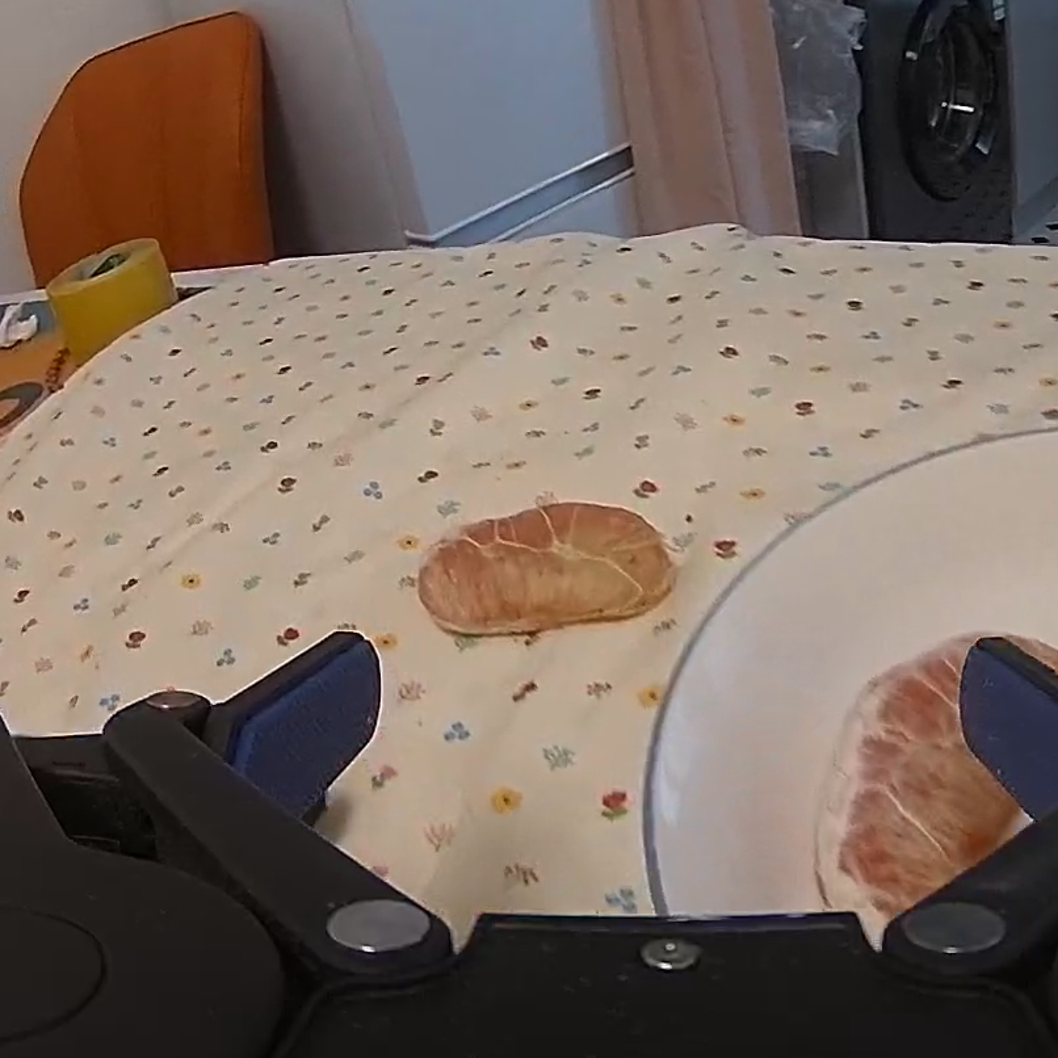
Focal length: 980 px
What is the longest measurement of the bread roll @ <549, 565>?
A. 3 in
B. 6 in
A. 3 in
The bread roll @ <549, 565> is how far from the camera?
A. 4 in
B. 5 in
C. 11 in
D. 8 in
C. 11 in
